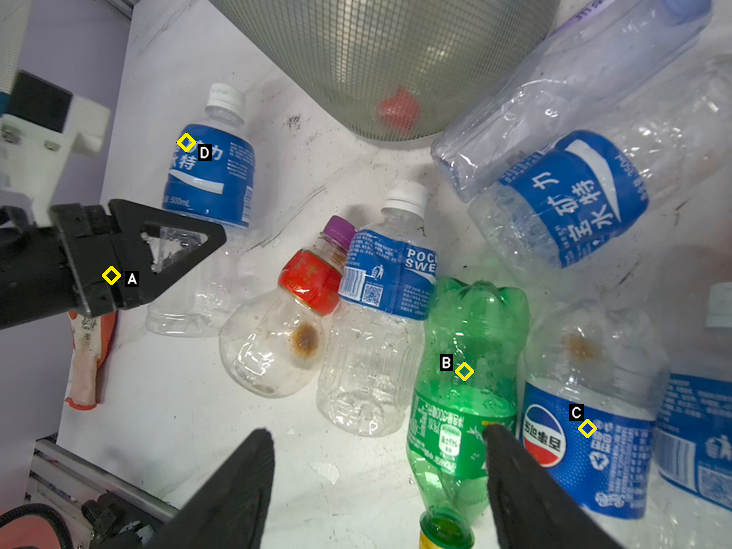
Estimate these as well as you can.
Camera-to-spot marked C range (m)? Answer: Approx. 0.142 m.
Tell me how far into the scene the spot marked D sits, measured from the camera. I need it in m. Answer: Approx. 0.261 m.
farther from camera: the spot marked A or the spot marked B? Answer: The spot marked A.
